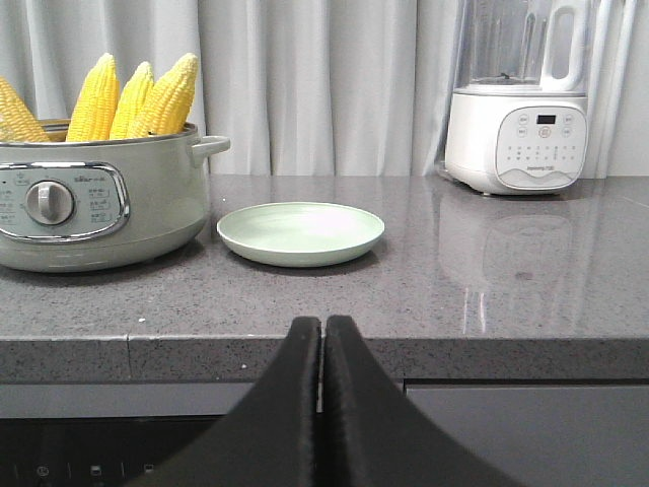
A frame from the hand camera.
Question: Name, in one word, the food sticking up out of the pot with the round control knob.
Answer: Corn

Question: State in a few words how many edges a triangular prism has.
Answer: Nine edges

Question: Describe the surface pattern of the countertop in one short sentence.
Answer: It is grey with fine, granite-like speckles.

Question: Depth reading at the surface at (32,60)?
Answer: About 91.2 centimetres

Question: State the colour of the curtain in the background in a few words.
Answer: White or light grey

